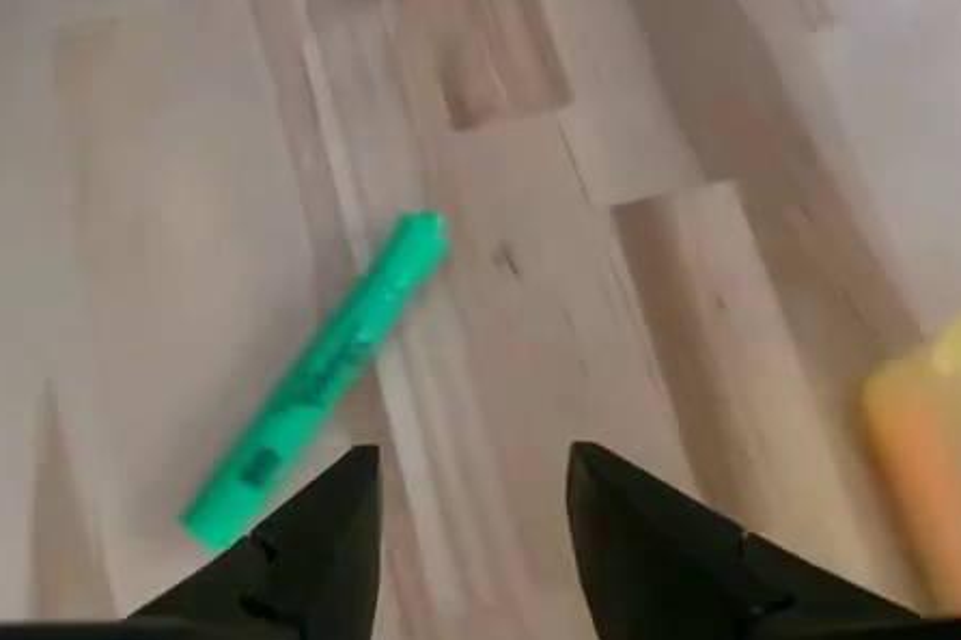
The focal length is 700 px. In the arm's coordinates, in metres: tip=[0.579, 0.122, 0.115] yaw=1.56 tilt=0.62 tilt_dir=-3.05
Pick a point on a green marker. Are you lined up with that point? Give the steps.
Green marker: pixel (253, 468)
Spot straight below the gripper: (465, 504)
Error right in the picture ~ -0.060 m
Error up in the picture ~ 0.009 m
Picture right, in the arm's axes = (cos(yaw), sin(yaw)) = (cos(1.56), sin(1.56)) = (0.011, 1.000)
Picture up, in the arm's axes = (-sin(yaw), cos(yaw)) = (-1.000, 0.011)
Move = error right * picture right + error up * picture up = -0.060 * (0.011, 1.000) + 0.009 * (-1.000, 0.011) = (-0.010, -0.060) m
New position = tip + move = (0.579, 0.122) + (-0.010, -0.060) = (0.569, 0.062) m
Distance to move = sqrt((-0.010)**2 + (-0.060)**2) = 0.061 m
Lined up (within 0.02 m)? 0.061 >= 0.02, so no
